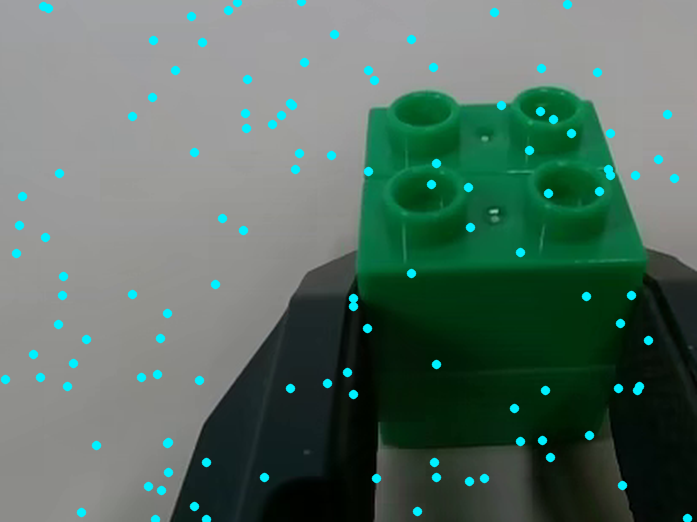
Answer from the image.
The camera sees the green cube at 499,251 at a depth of 7.5 centimetres.
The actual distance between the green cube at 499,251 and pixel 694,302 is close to 2.2 centimetres.
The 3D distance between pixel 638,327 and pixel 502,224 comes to 2.0 centimetres.
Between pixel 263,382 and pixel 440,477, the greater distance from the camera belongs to pixel 440,477.
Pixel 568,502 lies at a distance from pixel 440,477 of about 1.8 centimetres.
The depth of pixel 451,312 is 7.8 centimetres.
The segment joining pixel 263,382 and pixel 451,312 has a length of 2.4 centimetres.
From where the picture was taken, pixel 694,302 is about 7.0 centimetres away.
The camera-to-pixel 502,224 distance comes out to 7.8 centimetres.
